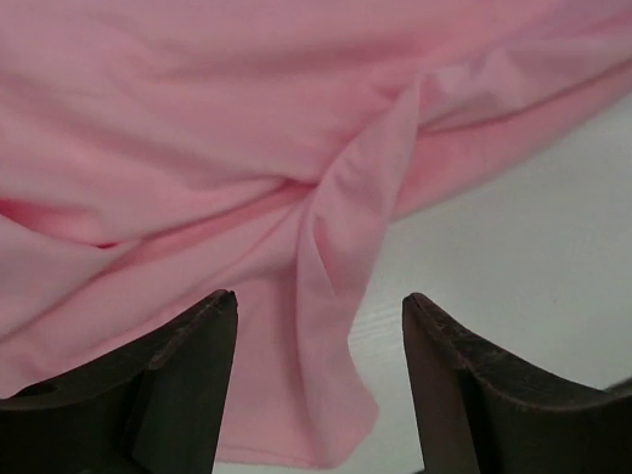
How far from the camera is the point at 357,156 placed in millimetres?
299

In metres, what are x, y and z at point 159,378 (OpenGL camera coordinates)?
(-0.028, -0.026, -0.087)

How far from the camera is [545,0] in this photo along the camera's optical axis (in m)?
0.321

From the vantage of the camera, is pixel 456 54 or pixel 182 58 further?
pixel 456 54

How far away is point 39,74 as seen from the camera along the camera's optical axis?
0.256 meters

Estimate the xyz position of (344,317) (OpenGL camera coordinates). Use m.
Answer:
(0.018, -0.051, -0.299)

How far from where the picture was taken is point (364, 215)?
0.991 ft

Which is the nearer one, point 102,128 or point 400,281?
point 102,128

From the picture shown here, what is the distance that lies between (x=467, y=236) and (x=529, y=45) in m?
0.129

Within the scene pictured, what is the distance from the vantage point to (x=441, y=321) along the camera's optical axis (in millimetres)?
112

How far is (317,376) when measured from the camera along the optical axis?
292mm

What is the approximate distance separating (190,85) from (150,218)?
3.01 inches

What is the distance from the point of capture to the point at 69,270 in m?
0.263

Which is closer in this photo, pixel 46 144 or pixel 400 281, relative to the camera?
pixel 46 144

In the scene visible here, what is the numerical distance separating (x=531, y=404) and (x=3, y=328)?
0.276 meters

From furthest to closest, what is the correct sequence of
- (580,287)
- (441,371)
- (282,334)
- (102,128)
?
(580,287) → (282,334) → (102,128) → (441,371)

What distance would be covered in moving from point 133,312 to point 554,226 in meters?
0.292

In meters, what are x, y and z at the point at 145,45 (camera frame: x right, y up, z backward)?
(-0.092, 0.103, -0.263)

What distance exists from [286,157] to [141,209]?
88 millimetres

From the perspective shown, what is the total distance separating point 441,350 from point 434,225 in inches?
9.16

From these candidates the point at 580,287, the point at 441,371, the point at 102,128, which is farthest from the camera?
the point at 580,287

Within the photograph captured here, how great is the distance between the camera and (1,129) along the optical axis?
25.7 cm

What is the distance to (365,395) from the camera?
0.303 meters
